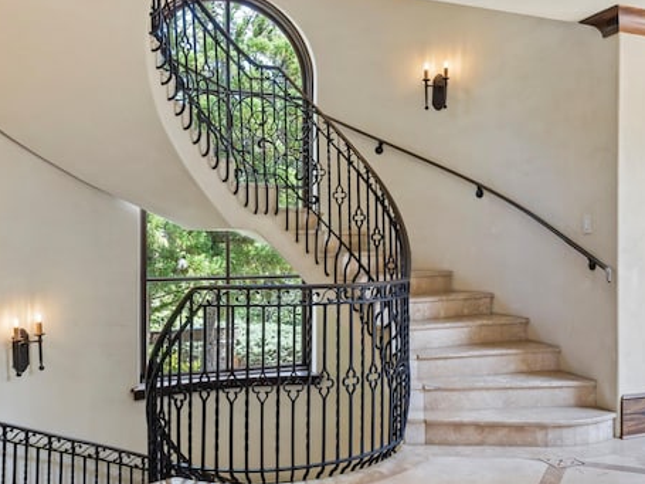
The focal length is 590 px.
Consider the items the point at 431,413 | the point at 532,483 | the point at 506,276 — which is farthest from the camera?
the point at 506,276

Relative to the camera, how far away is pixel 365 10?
5.74 metres

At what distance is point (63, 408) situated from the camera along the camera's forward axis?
5253mm

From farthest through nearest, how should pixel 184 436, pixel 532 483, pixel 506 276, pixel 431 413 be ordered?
pixel 184 436, pixel 506 276, pixel 431 413, pixel 532 483

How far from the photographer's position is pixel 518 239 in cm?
442

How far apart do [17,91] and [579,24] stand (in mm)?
3786

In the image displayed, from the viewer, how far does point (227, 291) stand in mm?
3097

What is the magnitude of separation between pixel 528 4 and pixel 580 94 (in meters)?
0.76

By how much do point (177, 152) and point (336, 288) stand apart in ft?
6.06

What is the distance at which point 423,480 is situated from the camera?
9.60 feet

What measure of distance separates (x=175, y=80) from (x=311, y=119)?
1090 mm

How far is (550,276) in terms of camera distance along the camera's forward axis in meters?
4.13

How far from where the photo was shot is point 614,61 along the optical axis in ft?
11.8

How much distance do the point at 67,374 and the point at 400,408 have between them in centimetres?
329

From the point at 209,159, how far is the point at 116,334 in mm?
2144

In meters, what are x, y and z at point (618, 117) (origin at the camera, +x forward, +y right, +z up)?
(3.57, 1.84, 0.78)

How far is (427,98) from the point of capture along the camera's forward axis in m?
5.35

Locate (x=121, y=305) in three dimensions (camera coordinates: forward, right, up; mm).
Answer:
(5694, -1859, -594)

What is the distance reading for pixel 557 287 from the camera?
4.07 m

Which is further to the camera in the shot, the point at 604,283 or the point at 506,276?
the point at 506,276

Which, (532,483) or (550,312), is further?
(550,312)

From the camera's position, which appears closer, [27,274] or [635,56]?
[635,56]

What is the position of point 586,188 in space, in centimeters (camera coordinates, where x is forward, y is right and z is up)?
(381, 175, 36)
